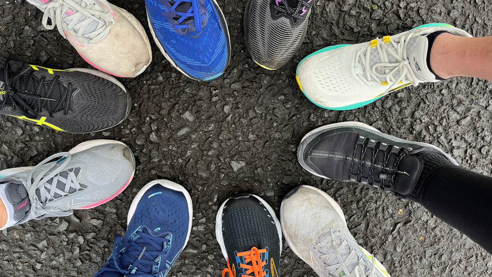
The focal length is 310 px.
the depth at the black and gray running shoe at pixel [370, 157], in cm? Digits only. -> 48.6
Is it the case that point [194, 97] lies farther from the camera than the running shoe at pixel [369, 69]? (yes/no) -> Yes.
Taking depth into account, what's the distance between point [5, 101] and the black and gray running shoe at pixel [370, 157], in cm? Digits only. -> 56.9
